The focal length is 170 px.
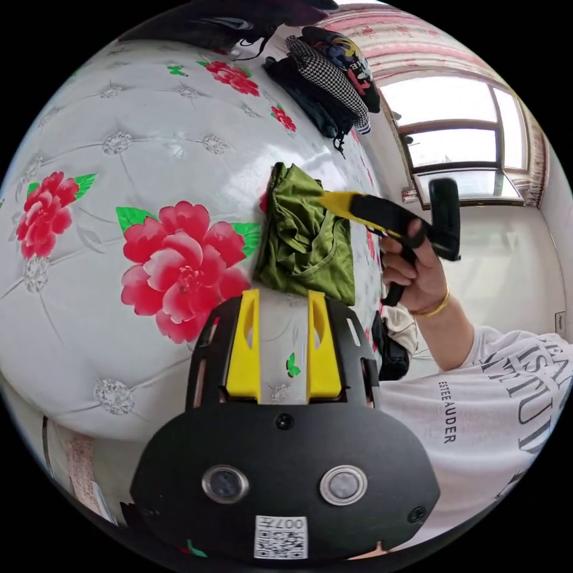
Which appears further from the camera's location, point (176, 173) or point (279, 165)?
point (279, 165)

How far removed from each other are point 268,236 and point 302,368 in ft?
0.781

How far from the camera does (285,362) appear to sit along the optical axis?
263mm

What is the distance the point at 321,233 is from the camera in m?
0.322

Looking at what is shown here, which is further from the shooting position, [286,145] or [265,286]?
[286,145]

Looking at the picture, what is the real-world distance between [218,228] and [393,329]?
1171 mm

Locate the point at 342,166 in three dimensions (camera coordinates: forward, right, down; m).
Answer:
(0.605, 0.241, -0.556)

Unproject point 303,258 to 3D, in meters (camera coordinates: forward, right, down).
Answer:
(0.282, 0.026, -0.056)

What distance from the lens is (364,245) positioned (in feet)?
2.296

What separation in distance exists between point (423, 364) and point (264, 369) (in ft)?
7.096

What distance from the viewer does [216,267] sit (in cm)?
19.1

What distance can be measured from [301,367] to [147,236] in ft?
1.002

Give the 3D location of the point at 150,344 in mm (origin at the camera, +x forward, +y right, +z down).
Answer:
(124, -133, 52)

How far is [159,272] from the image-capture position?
140 millimetres

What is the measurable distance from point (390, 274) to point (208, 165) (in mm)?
291

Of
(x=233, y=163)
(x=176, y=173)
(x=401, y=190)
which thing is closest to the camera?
(x=176, y=173)

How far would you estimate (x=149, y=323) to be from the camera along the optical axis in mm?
127

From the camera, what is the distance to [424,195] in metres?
1.548

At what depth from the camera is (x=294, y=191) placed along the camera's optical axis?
27.2 centimetres

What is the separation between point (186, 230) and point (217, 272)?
0.202ft

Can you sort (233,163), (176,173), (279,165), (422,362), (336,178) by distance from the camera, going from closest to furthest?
(176,173), (233,163), (279,165), (336,178), (422,362)

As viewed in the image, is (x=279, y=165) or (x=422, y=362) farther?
(x=422, y=362)

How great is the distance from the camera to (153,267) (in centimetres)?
13.5
